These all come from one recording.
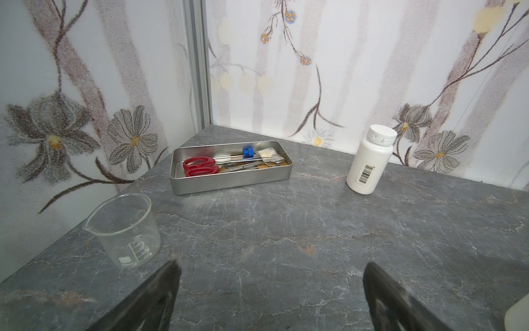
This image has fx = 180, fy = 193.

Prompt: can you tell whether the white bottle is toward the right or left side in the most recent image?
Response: Right

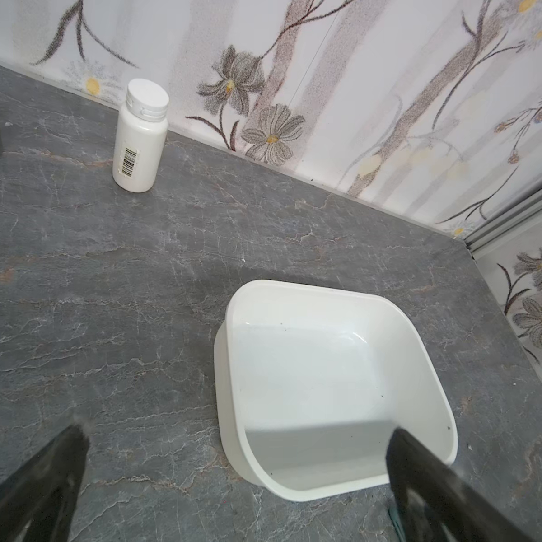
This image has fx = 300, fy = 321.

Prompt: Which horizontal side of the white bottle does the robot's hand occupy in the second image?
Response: Right

